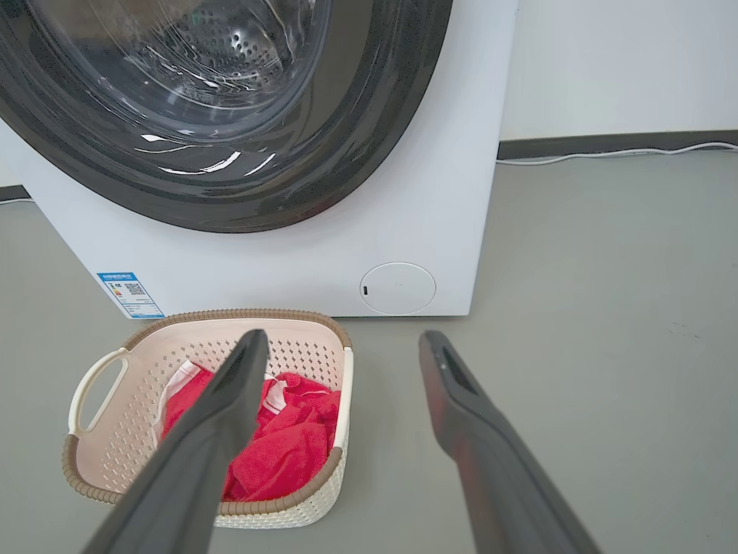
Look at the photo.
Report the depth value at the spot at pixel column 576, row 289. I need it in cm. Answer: 58.5 centimeters
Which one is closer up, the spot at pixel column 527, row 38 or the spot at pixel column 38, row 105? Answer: The spot at pixel column 38, row 105
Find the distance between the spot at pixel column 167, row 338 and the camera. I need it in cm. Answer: 46.5 centimeters
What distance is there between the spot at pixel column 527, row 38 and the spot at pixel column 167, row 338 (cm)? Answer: 80.6 centimeters
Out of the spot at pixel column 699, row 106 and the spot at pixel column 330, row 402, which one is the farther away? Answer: The spot at pixel column 699, row 106
